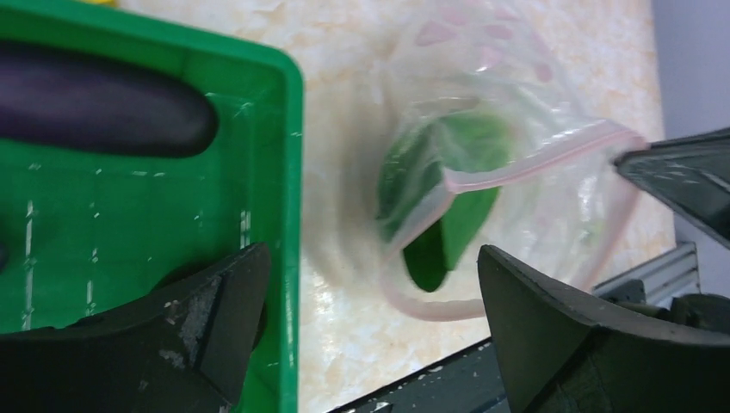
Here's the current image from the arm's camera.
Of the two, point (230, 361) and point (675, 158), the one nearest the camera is point (230, 361).
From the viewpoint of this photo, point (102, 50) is 185mm away.
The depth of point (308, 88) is 286mm.
